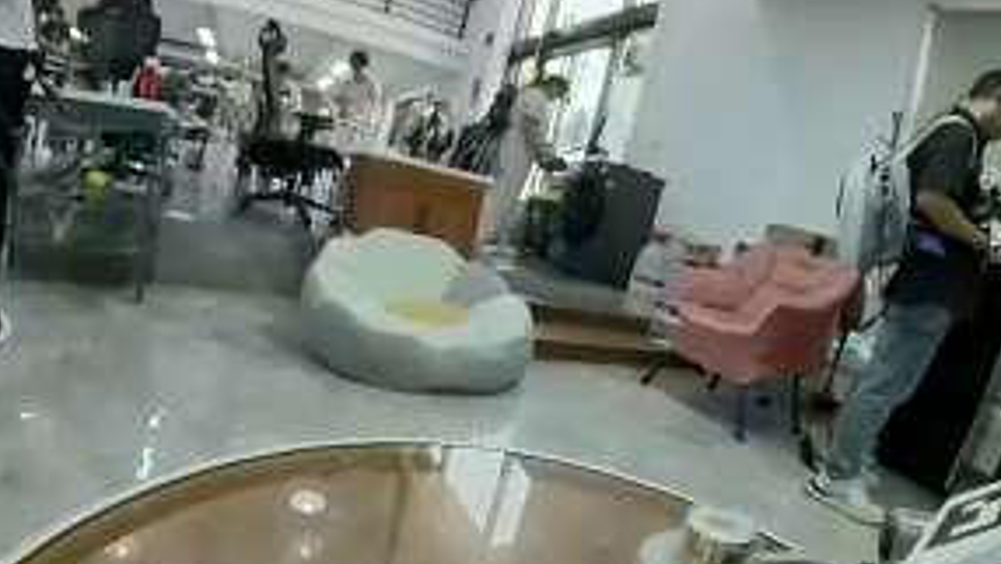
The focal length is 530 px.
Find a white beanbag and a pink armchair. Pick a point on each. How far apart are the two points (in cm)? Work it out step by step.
White beanbag: at (442, 327), depth ≈ 188.9 cm
Pink armchair: at (785, 338), depth ≈ 206.8 cm
Gap in the image plane ≈ 138.1 cm
Depth gap = 206.8 - 188.9 = 17.9 cm
Total distance = √(gap in the image plane² + depth gap²) = √(138.1² + 17.9²) = 139.3 cm
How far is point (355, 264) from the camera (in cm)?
203.7
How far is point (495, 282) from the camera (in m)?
2.380
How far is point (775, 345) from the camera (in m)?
2.062
